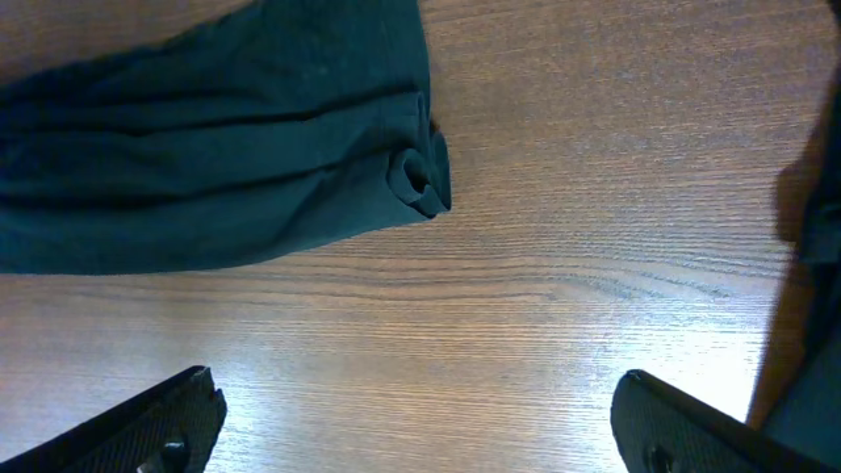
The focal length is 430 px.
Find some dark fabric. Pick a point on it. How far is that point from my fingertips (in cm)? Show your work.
Where the fingertips would meet: pixel (415, 391), depth ≈ 9.5 cm
Dark fabric: pixel (231, 146), depth ≈ 29.1 cm
Forward = object depth - fingertip depth = 29.1 - 9.5 = 19.6 cm
Right of the fingertips ≈ -12.6 cm
Down from the fingertips ≈ -9.6 cm
Straight-line distance = sqrt(forward^2 + right^2 + down^2) = sqrt(19.6^2 + (-12.6)^2 + (-9.6)^2) = 25.2 cm
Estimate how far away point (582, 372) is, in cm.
26.9
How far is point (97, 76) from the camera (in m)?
0.307
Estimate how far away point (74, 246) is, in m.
0.331
